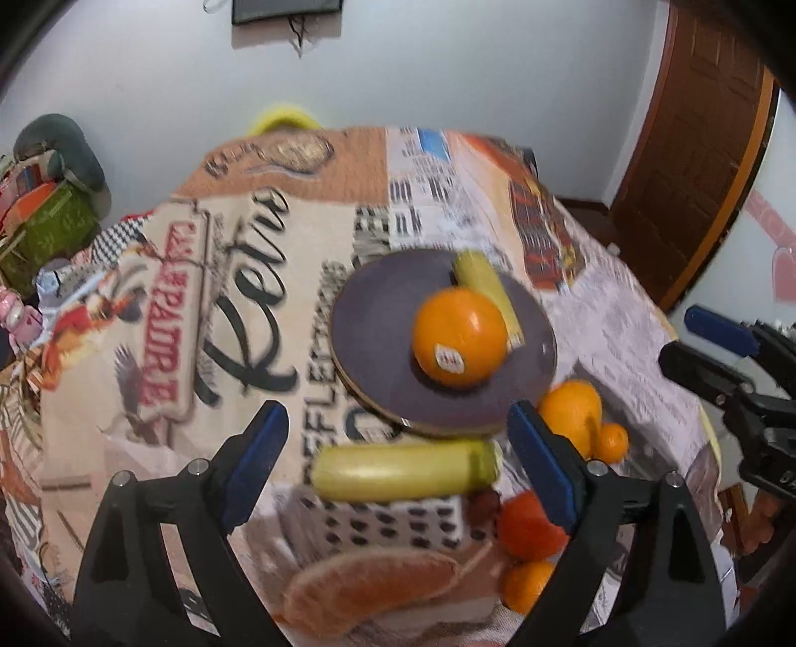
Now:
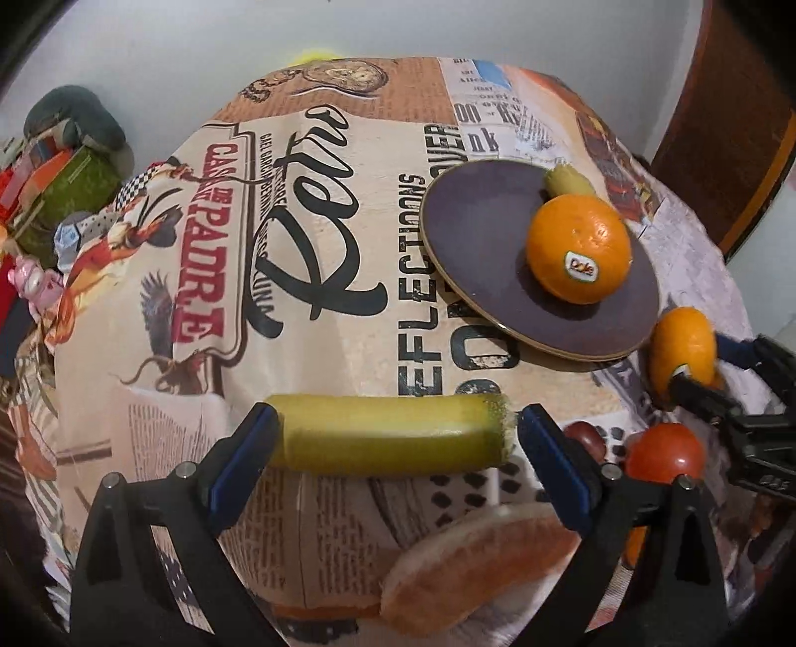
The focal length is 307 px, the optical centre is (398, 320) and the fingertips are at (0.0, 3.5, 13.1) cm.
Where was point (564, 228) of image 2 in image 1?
[438, 324]
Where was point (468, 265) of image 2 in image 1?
[362, 355]
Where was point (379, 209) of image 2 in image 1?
[301, 298]
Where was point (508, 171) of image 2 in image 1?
[417, 261]
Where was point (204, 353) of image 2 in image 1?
[161, 416]
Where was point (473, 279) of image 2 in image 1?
[365, 368]
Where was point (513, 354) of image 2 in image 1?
[396, 429]
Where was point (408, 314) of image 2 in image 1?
[313, 393]
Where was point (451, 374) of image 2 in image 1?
[343, 444]
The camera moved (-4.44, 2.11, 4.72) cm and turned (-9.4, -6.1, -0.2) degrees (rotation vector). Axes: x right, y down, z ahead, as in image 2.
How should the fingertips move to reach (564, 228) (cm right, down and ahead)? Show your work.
In image 1: (438, 324)
Lens distortion: too large to triangulate
Estimated depth ≈ 14.4 cm
Right of the camera ≈ 9.0 cm
Down from the camera ≈ -5.0 cm
From the fingertips = (right, down, depth) − fingertips = (9.0, -5.0, 14.4) − (0.0, 3.5, 13.1) = (9.0, -8.5, 1.3) cm
Would closing now pinch that exact spot? no
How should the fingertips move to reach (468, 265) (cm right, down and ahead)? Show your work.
In image 1: (362, 355)
Lens distortion: small
With the camera's turn undone = (362, 355) rotated by (9.4, 6.1, 0.2) degrees = (395, 304)
Parallax in x = 395 − 468 = -73 px
Pixels from centre = 395 − 398 = -3 px
Depth = (focal length × move right − pixels from centre × move ahead) / parallax = (307 × (-4.44) − (-3) × 4.72) / (-73) = (-1363.08 − (-14.16)) / (-73) = -1348.92 / (-73) = 18.5 cm
Right of the camera ≈ 4.4 cm
Down from the camera ≈ -3.5 cm
From the fingertips = (right, down, depth) − fingertips = (4.4, -3.5, 18.5) − (0.0, 3.5, 13.1) = (4.4, -7.0, 5.4) cm
Would closing now pinch that exact spot? no
